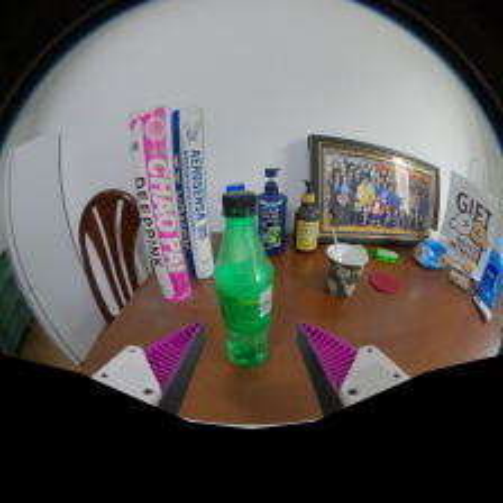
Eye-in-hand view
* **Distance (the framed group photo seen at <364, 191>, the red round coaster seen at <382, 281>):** 12.2 inches.
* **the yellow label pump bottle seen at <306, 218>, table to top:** 6.5 inches.
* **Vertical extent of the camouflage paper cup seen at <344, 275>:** 3.6 inches.
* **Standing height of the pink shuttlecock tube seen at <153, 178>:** 14.7 inches.
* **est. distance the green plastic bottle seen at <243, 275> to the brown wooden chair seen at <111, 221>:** 26.1 inches.
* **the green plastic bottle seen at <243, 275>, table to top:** 9.7 inches.
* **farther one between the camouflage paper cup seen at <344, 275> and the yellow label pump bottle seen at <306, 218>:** The yellow label pump bottle.
